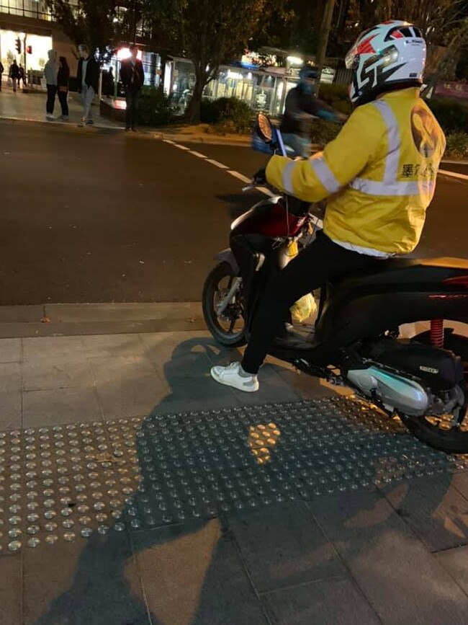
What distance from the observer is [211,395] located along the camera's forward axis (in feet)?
10.8

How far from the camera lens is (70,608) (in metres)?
1.86

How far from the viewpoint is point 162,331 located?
13.4ft

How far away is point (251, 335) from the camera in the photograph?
3.17 metres

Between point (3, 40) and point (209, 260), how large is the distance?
3514cm

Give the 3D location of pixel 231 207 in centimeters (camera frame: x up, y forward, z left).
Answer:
(168, 834, 4)

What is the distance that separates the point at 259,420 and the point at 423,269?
4.21 ft

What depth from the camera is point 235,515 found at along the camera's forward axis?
7.80ft

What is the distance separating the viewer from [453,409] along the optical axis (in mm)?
2725

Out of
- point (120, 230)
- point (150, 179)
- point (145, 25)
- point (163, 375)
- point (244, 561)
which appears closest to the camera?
point (244, 561)

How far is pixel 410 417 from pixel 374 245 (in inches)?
43.4

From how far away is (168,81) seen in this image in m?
25.7

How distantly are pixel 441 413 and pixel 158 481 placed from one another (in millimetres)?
1491

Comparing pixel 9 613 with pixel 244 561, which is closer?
pixel 9 613

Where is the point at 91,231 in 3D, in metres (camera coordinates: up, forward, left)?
(0.99, 6.36, 1.74)

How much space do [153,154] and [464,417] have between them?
10922 millimetres

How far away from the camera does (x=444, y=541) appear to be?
7.79 feet

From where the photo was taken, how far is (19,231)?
6023mm

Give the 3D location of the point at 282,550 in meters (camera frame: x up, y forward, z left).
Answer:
(-1.01, 2.21, -0.21)

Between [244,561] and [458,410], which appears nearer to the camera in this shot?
[244,561]

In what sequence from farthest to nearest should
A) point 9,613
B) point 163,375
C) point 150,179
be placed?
point 150,179 → point 163,375 → point 9,613

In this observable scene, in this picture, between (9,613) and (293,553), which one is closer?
(9,613)

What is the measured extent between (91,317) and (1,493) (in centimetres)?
209
